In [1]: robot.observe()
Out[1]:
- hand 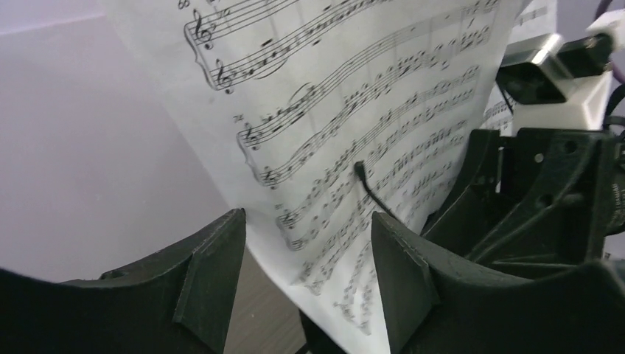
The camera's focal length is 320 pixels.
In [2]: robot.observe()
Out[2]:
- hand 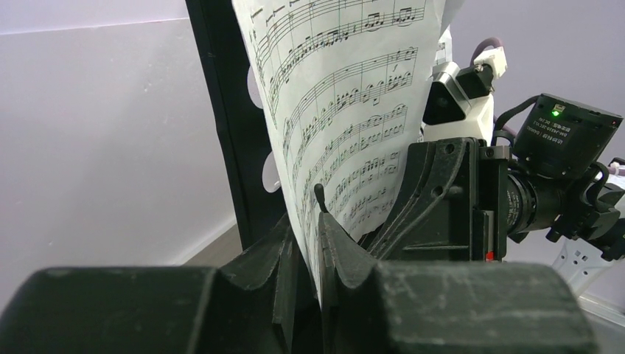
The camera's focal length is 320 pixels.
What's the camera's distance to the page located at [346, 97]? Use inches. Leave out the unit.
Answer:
8.0
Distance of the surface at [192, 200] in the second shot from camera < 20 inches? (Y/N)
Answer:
N.
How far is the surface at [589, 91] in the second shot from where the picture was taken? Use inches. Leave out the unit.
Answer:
24.2
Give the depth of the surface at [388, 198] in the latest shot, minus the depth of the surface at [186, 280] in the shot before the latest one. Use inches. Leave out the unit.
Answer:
8.3
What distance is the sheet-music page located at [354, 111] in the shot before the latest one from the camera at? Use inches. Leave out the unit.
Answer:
6.7
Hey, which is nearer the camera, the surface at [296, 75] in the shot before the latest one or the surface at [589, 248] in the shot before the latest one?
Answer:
surface at [296, 75] in the shot before the latest one
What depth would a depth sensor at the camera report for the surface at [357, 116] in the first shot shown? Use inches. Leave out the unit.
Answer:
6.8
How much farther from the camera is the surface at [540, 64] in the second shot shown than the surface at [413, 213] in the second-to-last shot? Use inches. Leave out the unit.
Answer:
14.5
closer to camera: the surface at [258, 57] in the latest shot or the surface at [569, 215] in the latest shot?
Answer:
surface at [258, 57] in the latest shot
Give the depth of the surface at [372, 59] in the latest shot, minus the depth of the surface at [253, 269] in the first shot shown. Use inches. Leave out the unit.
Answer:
-23.7
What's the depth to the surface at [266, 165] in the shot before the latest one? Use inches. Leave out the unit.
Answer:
5.5
